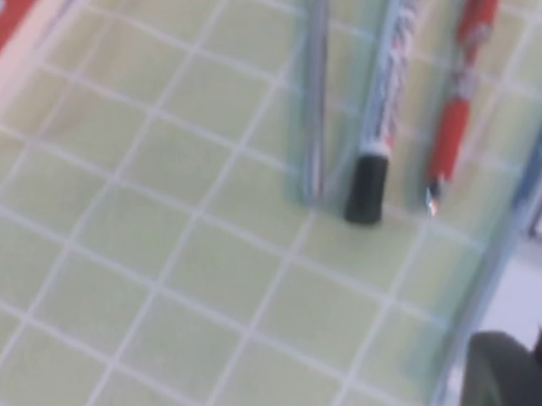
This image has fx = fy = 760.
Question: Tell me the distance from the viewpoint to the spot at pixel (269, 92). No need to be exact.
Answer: 37 cm

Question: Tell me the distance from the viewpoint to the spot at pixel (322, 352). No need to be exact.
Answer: 32 cm

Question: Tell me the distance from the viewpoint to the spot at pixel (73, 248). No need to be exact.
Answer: 35 cm

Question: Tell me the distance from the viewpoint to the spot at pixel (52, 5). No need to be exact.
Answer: 38 cm

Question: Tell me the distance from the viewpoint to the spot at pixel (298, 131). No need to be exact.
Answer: 36 cm

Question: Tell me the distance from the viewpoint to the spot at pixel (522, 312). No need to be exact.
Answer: 31 cm

